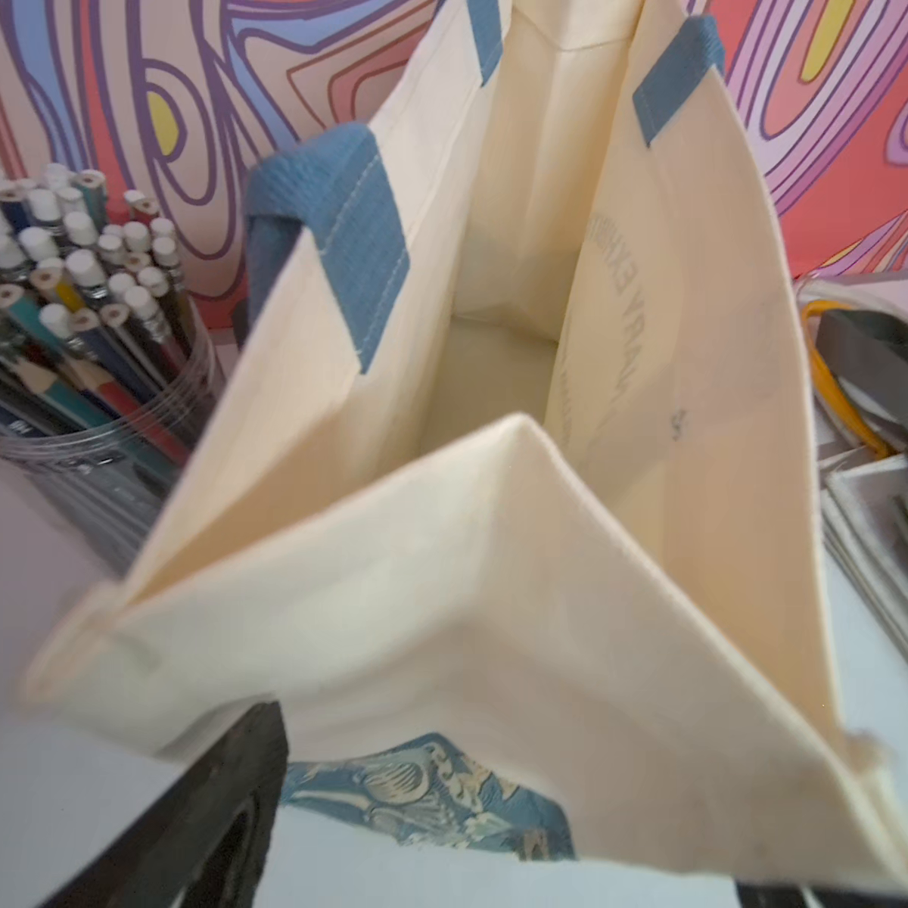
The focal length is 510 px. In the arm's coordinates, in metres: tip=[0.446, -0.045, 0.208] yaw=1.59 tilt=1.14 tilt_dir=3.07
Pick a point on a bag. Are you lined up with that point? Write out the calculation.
Bag: at (484, 550)
Where the gripper would land if lowered straight down: (427, 807)
Error right in the image ≈ -0.007 m (as if seen from straight overhead; perspective puts the point's pixel right of the landing spot)
Error up in the image ≈ 0.019 m
Image right, in the arm's axes = (cos(yaw), sin(yaw)) = (cos(1.59), sin(1.59)) = (-0.019, 1.000)
Image up, in the arm's axes = (-sin(yaw), cos(yaw)) = (-1.000, -0.019)
Move = error right × image right + error up × image up = -0.007 × (-0.019, 1.000) + 0.019 × (-1.000, -0.019) = (-0.019, -0.007) m
Target = tip + move = (0.446, -0.045) + (-0.019, -0.007) = (0.427, -0.052) m
Length of the move = √((-0.019)² + (-0.007)²) = 0.02025 m
Lined up (within 0.02 m)? 0.02025 ≥ 0.02, so no
